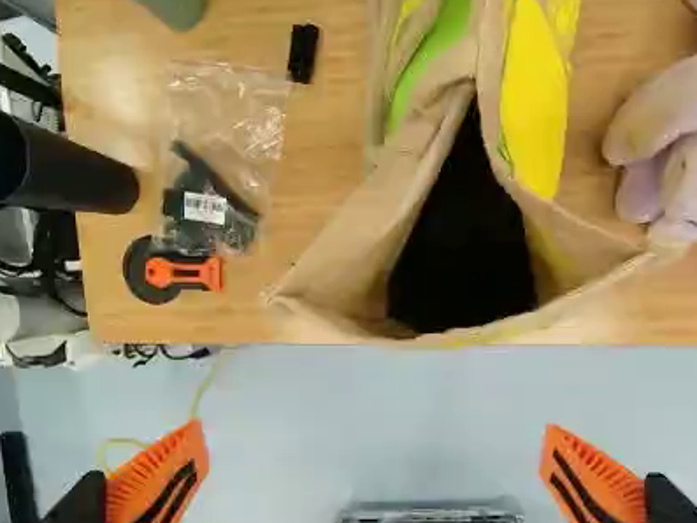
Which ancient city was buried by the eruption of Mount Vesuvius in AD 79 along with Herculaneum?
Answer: Pompeii
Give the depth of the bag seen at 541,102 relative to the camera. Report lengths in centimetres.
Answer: 39.3 cm
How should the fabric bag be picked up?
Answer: Pinch its top edge gently.
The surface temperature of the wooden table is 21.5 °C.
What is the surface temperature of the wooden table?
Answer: 21.5 °C
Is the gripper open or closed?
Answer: It is open.
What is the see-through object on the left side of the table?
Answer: It is a clear plastic bag with black parts inside.
